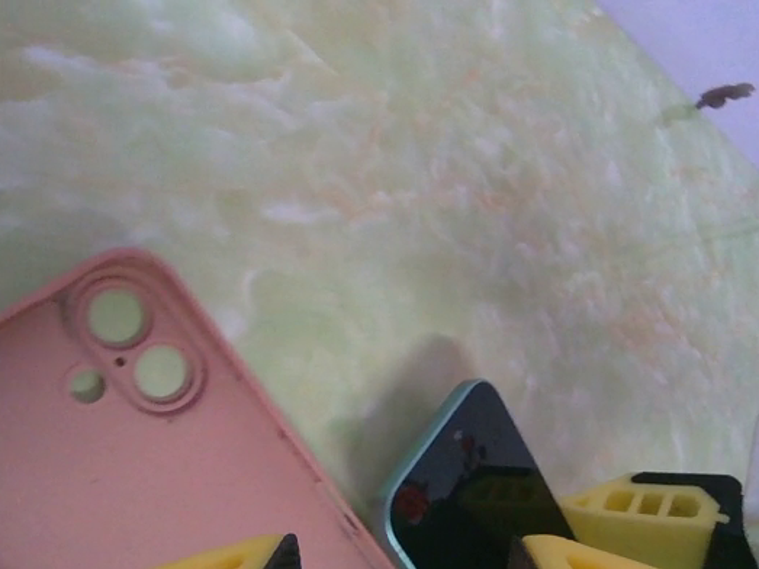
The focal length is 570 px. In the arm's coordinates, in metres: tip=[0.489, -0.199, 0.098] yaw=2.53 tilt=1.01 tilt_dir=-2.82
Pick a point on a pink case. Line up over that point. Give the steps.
Pink case: at (66, 494)
Going straight down, the gripper lands at: (199, 507)
Error right in the picture: about -0.033 m
Error up in the picture: about 0.004 m
Picture right, in the arm's axes = (cos(yaw), sin(yaw)) = (cos(2.53), sin(2.53)) = (-0.819, 0.574)
Picture up, in the arm's axes = (-sin(yaw), cos(yaw)) = (-0.574, -0.819)
Move = error right * picture right + error up * picture up = -0.033 * (-0.819, 0.574) + 0.004 * (-0.574, -0.819) = (0.025, -0.022) m
New position = tip + move = (0.489, -0.199) + (0.025, -0.022) = (0.514, -0.221) m
Distance to move = sqrt(0.025^2 + (-0.022)^2) = 0.033 m
Already lined up (within 0.02 m)? 0.033 >= 0.02, so no
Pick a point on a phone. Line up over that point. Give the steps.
Phone: at (468, 492)
Going straight down, the gripper lands at: (199, 507)
Error right in the picture: about 0.083 m
Error up in the picture: about 0.005 m
Picture right, in the arm's axes = (cos(yaw), sin(yaw)) = (cos(2.53), sin(2.53)) = (-0.819, 0.574)
Picture up, in the arm's axes = (-sin(yaw), cos(yaw)) = (-0.574, -0.819)
Move = error right * picture right + error up * picture up = 0.083 * (-0.819, 0.574) + 0.005 * (-0.574, -0.819) = (-0.071, 0.044) m
New position = tip + move = (0.489, -0.199) + (-0.071, 0.044) = (0.418, -0.155) m
Distance to move = sqrt((-0.071)^2 + 0.044^2) = 0.084 m
Already lined up (within 0.02 m)? 0.084 >= 0.02, so no
